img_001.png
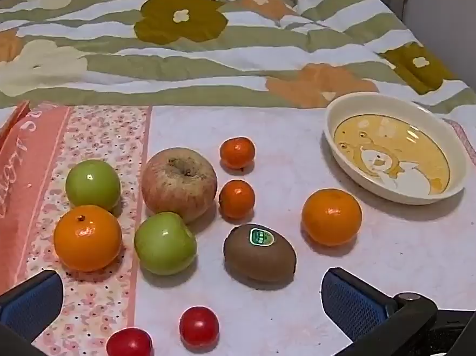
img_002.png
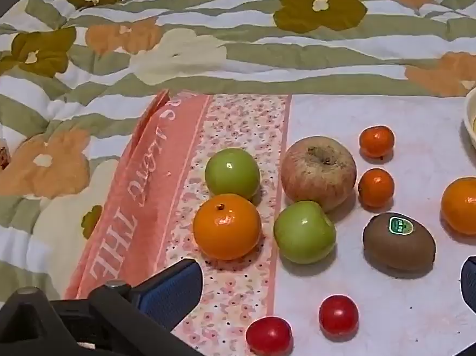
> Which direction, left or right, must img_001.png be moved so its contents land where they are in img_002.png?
right
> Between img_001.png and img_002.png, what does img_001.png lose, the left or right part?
left
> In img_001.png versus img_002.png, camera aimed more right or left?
right
